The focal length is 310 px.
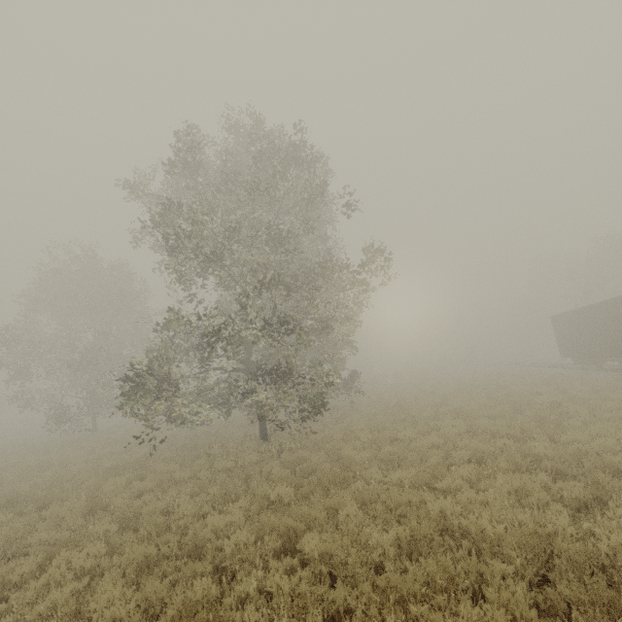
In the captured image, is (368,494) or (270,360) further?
(270,360)

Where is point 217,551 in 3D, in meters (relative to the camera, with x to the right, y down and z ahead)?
(-1.91, 4.89, 6.32)

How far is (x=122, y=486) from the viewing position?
36.0ft

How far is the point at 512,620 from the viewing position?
3.57 metres

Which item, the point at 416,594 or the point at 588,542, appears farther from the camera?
the point at 588,542

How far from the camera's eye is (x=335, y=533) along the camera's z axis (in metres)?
5.70

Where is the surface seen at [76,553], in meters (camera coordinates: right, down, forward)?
(-4.67, 4.83, 6.19)

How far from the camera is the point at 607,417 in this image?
38.1ft

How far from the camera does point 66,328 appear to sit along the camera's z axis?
29375mm

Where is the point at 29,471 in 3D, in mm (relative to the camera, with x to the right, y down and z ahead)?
(-12955, 7406, 14320)

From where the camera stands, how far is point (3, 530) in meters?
7.70

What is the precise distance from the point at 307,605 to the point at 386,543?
66.1 inches

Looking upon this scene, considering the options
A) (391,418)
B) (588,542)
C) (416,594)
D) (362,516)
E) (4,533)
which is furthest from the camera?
(391,418)

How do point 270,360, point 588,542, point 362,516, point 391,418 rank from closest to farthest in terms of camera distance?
point 588,542 < point 362,516 < point 391,418 < point 270,360

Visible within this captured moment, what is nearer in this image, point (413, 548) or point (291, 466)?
point (413, 548)

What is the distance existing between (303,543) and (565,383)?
21.7m

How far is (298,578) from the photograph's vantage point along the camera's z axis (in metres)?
4.79

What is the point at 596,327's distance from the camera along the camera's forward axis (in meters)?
21.7

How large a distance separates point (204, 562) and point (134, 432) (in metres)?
22.7

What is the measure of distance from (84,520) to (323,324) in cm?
1167

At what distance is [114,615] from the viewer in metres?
4.37
